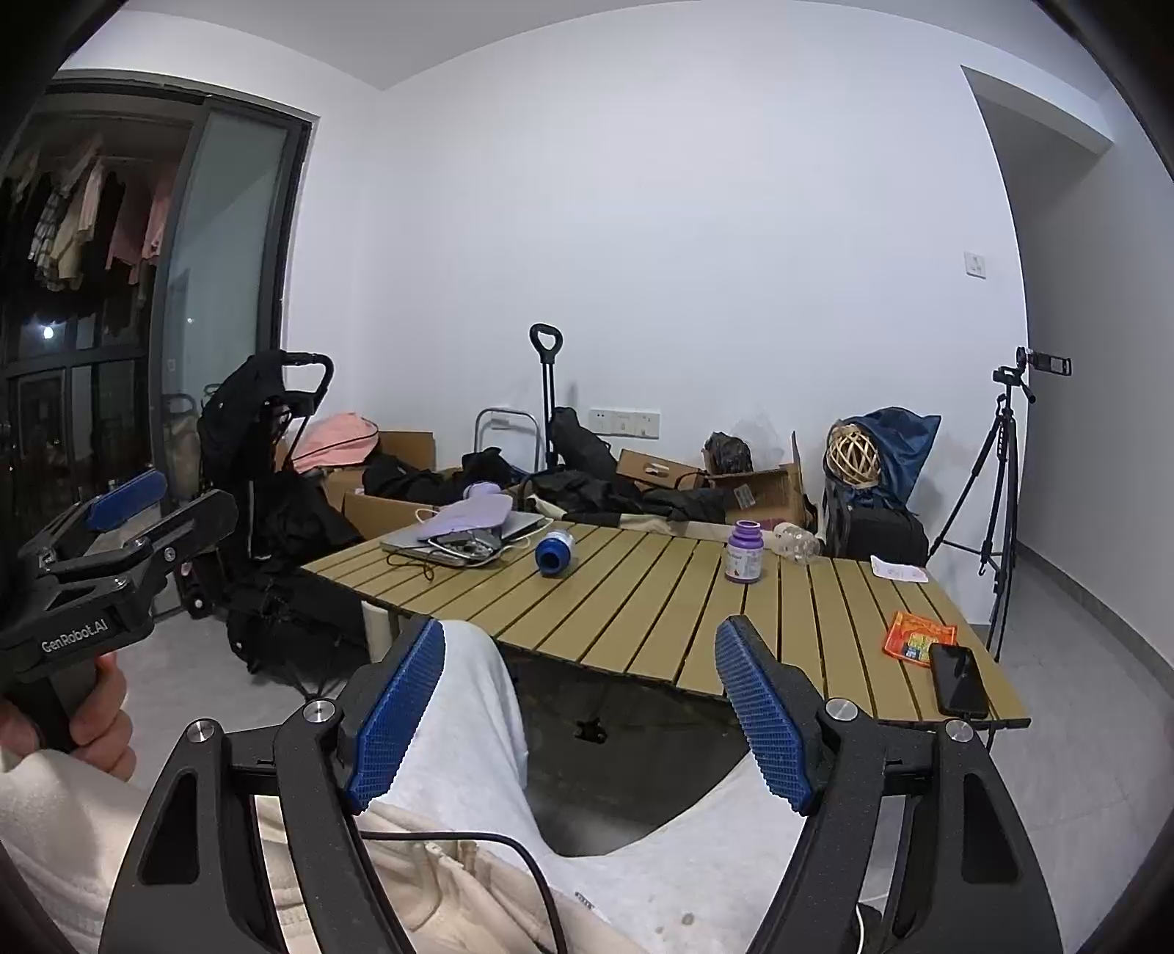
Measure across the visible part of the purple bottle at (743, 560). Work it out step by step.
Physical size ≈ 10.8 cm
Endpoints: (741, 583), (747, 520)
Size in the image = √((747 − 741)² + (583 − 520)²) = 63 px
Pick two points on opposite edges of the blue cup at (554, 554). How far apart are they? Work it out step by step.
Physical size ≈ 7.9 cm
Endpoints: (554, 530), (554, 576)
Size in the image = 576 − 530 = 46 px
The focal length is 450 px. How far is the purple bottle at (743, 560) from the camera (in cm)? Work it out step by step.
Depth = focal length × physical size ÷ size in the image = 450 × 10.8 ÷ 63 = 77.1 cm
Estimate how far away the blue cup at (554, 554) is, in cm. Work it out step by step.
Depth = focal length × physical size ÷ size in the image = 450 × 7.9 ÷ 46 = 77.3 cm
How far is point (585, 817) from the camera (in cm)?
75.8
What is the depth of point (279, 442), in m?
1.41
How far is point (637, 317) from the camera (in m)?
1.44
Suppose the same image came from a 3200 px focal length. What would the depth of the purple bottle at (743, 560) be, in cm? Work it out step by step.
Depth = focal length × physical size ÷ size in the image = 3200 × 10.8 ÷ 63 = 548.6 cm
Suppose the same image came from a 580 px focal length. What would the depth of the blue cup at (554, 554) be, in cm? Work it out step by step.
Depth = focal length × physical size ÷ size in the image = 580 × 7.9 ÷ 46 = 99.6 cm
